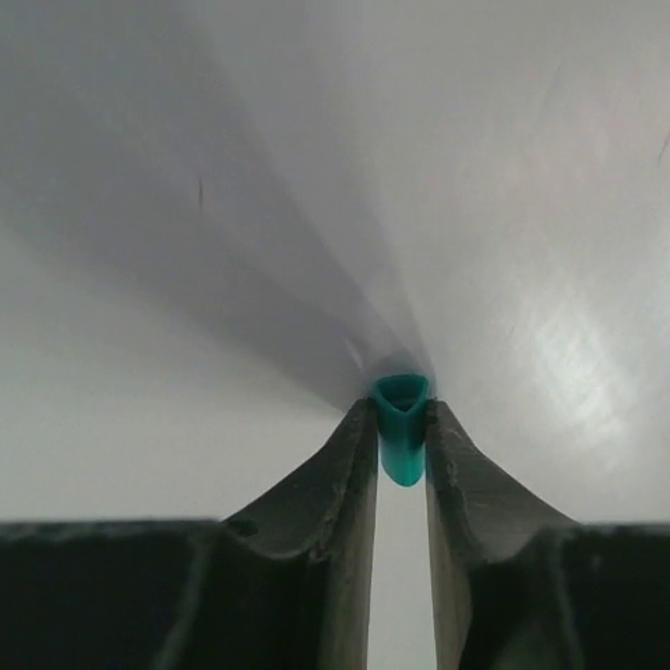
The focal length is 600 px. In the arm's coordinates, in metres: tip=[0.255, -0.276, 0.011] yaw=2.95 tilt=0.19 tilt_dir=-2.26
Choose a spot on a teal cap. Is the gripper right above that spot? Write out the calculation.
Teal cap: pixel (402, 390)
Going straight down, the gripper lands at: (401, 408)
Gap right in the picture ≈ -0.001 m
Gap up in the picture ≈ 0.008 m
Picture right, in the arm's axes = (cos(yaw), sin(yaw)) = (cos(2.95), sin(2.95)) = (-0.982, 0.190)
Picture up, in the arm's axes = (-sin(yaw), cos(yaw)) = (-0.190, -0.982)
Move = gap right × picture right + gap up × picture up = -0.001 × (-0.982, 0.190) + 0.008 × (-0.190, -0.982) = (-0.001, -0.008) m
Target = tip + move = (0.255, -0.276) + (-0.001, -0.008) = (0.254, -0.284) m
Length of the move = √((-0.001)² + (-0.008)²) = 0.008 m
Lined up (within 0.02 m)? 0.008 < 0.02, so yes
